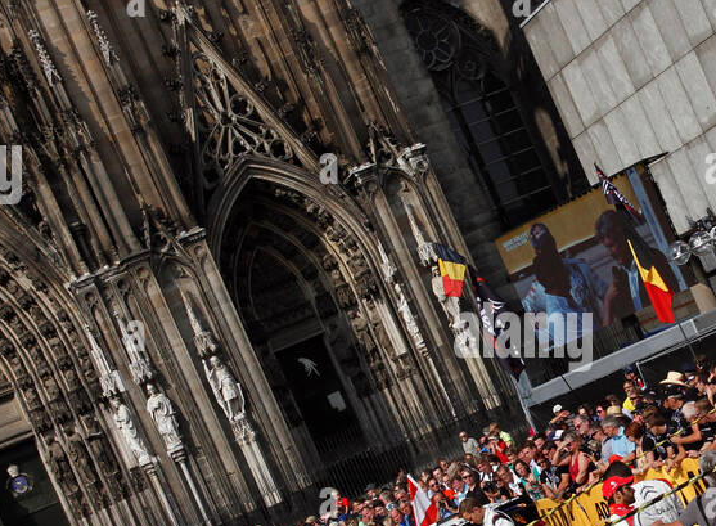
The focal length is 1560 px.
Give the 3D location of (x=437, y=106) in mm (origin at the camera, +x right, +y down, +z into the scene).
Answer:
(2251, -4372, 44170)

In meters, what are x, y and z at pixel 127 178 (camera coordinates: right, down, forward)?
(-5.44, -1.99, 38.32)

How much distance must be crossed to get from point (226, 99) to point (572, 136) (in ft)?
34.2

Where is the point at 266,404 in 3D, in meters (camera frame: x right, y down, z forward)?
(-2.19, 3.41, 37.82)

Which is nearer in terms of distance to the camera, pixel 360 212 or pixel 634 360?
pixel 634 360

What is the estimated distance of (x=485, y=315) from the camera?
104 ft

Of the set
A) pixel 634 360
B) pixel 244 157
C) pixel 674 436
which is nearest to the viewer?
pixel 674 436

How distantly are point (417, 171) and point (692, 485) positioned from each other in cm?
2371

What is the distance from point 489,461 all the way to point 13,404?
14.8 metres

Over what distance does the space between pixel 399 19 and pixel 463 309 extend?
9446 mm

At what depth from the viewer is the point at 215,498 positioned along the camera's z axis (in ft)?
122

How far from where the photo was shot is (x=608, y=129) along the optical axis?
42174 mm

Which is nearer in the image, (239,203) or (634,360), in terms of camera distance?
(634,360)

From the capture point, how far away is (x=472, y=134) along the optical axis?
45.7 meters

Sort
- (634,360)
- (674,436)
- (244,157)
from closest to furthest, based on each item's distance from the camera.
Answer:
1. (674,436)
2. (634,360)
3. (244,157)

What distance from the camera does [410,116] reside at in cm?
4391

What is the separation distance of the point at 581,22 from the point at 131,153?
12496 millimetres

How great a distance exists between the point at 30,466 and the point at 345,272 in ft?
30.3

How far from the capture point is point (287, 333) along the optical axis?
1616 inches

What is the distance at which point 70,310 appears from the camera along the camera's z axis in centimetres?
3822

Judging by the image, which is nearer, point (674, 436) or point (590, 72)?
point (674, 436)

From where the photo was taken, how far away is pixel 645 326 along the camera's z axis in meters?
40.8

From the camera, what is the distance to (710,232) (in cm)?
3819
